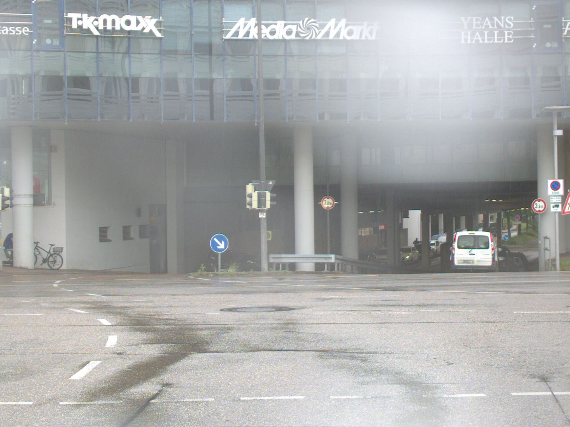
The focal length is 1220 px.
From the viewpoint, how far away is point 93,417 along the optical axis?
897 cm

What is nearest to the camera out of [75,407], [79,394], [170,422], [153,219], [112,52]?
[170,422]

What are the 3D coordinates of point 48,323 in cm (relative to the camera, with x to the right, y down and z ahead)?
(-340, 157, 1751)

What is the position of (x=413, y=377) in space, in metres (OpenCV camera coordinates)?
(1.15, 1.45, 10.87)

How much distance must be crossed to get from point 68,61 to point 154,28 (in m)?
3.42

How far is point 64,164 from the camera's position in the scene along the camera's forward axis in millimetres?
49611

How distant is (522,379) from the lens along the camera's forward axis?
10808mm

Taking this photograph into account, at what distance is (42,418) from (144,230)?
156 feet

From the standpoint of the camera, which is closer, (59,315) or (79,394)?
(79,394)

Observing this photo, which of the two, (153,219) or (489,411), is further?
(153,219)

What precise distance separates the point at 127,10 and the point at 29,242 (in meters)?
9.64

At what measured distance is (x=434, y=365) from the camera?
38.5 feet

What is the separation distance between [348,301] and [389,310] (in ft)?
6.60

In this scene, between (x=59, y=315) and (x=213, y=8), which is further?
(x=213, y=8)

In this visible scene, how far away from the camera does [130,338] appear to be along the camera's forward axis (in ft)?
50.3

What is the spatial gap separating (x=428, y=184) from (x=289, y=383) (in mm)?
57190

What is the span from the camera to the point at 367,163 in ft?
190

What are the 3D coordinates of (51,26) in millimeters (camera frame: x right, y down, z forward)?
(-9087, -7239, 47495)

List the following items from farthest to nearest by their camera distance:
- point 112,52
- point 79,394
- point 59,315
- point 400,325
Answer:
point 112,52, point 59,315, point 400,325, point 79,394

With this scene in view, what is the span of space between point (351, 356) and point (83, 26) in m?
33.7

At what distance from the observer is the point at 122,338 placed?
1500 centimetres

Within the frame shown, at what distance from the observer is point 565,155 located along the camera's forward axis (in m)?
50.3

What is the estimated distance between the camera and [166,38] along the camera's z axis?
151 ft
